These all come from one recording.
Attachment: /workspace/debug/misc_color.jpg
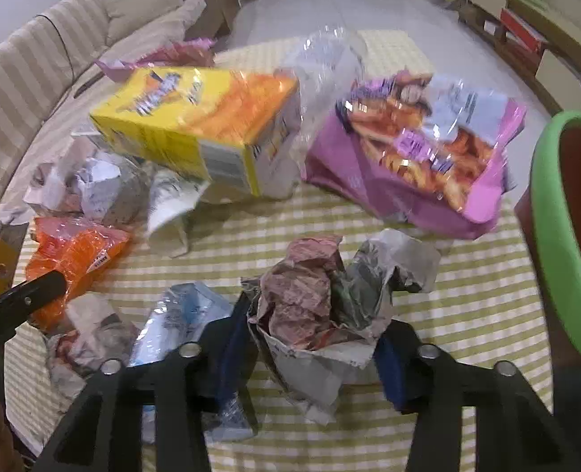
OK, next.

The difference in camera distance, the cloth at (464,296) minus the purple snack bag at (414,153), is 22 millimeters.
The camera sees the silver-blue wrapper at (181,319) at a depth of 114 millimeters.
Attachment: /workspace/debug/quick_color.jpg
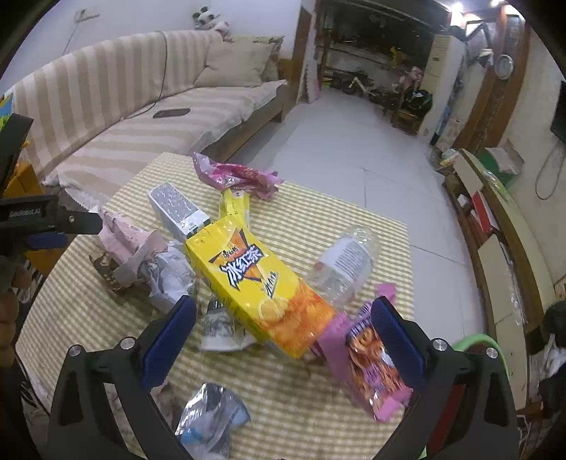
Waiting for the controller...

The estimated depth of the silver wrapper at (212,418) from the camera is 116 millimeters.
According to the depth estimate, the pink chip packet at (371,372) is 149 millimeters from the camera.
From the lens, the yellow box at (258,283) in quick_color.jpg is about 170 millimeters away.
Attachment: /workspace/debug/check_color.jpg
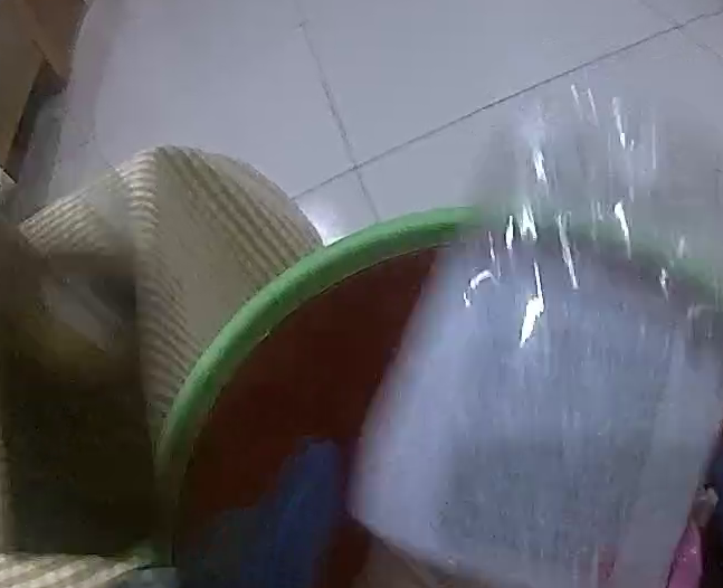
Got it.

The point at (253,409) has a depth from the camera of 270 millimeters.
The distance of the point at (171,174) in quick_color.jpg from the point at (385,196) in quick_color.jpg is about 1194 millimeters.
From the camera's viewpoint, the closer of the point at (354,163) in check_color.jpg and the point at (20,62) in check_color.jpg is the point at (354,163) in check_color.jpg.
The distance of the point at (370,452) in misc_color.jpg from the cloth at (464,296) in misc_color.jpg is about 100 millimeters.
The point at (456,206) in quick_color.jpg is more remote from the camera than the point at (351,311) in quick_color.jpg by 1042 millimeters.
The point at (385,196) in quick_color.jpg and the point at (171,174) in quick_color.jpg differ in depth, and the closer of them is the point at (171,174) in quick_color.jpg.
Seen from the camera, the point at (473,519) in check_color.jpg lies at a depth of 92 millimeters.
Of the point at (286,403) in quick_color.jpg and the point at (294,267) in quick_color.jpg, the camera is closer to the point at (286,403) in quick_color.jpg.
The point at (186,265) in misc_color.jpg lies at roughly 174 millimeters from the camera.
